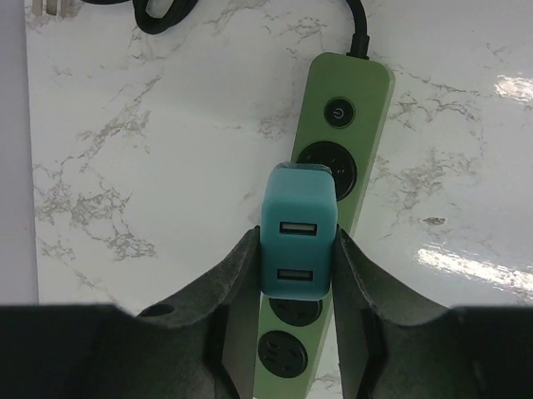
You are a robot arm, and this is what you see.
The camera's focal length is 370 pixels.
Prompt: Of the two upright gridlines in a rule-of-thirds overlay, which one, right or left, is closer to the green power strip?
Response: Right

Prompt: If the green power strip were pushed a little toward the right edge of the frame, would it get farther from the centre?
Response: Yes

